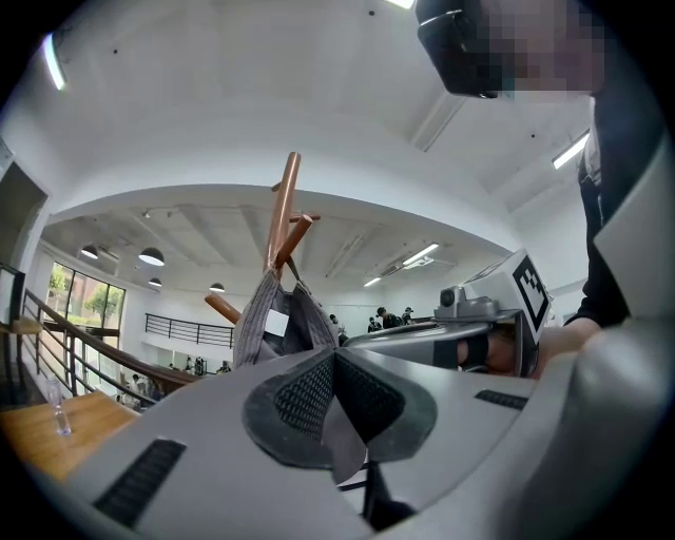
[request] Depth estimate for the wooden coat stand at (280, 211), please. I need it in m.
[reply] 0.278 m
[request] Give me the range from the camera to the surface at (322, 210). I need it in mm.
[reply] 1186 mm
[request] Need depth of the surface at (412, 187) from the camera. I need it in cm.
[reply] 133.6 cm
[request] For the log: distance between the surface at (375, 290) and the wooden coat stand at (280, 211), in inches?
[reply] 240.7 in
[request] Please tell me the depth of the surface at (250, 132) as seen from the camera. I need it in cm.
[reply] 107.8 cm
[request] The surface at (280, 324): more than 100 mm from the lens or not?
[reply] Yes
